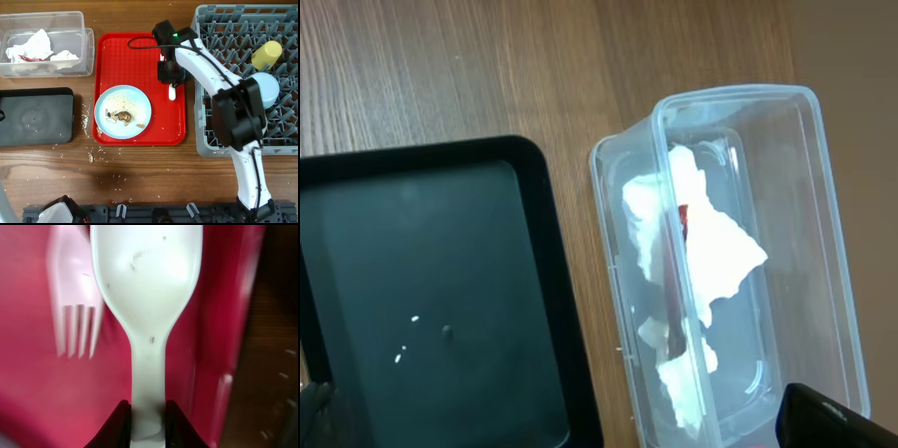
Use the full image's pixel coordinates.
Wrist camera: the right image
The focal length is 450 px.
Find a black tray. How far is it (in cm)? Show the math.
Pixel: (433, 317)
Edge pixels: (306, 352), (570, 295)
Size in pixels = sqrt((570 - 306)**2 + (352 - 295)**2) = 270 px
True size ~ 19.6 cm
Distance = focal length * true size / size in pixels = 450 * 19.6 / 270 = 32.7 cm
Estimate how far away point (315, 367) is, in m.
0.301
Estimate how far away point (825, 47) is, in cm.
50.6
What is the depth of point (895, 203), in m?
0.473
